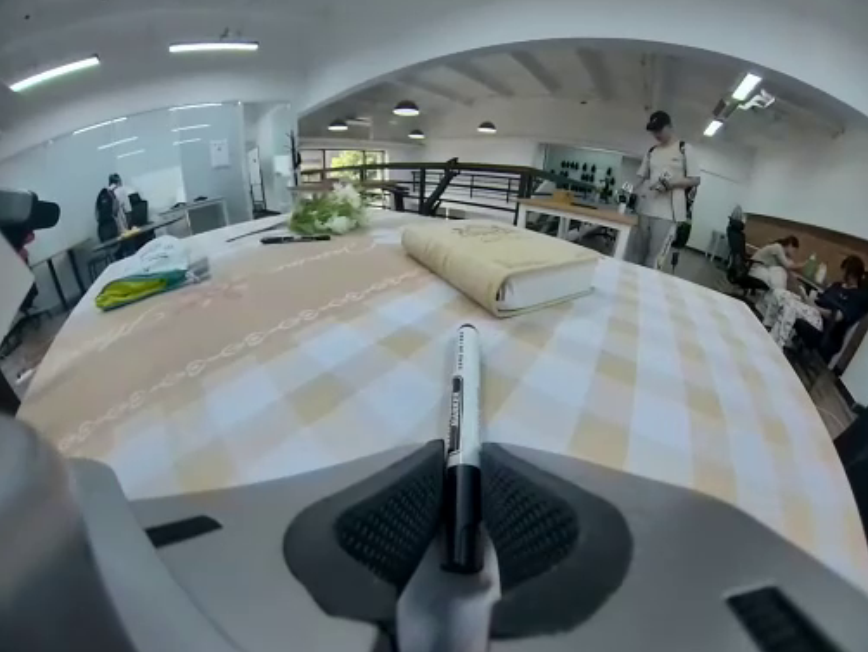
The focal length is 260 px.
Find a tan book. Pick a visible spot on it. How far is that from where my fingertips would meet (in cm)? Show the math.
Where the fingertips would meet: pixel (446, 438), depth ≈ 10.7 cm
Tan book: pixel (516, 270), depth ≈ 24.2 cm
Forward = object depth - fingertip depth = 24.2 - 10.7 = 13.5 cm
Right of the fingertips ≈ 5.8 cm
Down from the fingertips ≈ -9.6 cm
Total distance = sqrt(forward^2 + right^2 + down^2) = sqrt(13.5^2 + 5.8^2 + (-9.6)^2) = 17.6 cm
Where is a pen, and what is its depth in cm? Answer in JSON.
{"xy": [462, 507], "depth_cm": 9.3}
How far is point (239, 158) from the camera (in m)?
3.584
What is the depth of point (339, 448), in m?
0.122
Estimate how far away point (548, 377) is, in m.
0.182
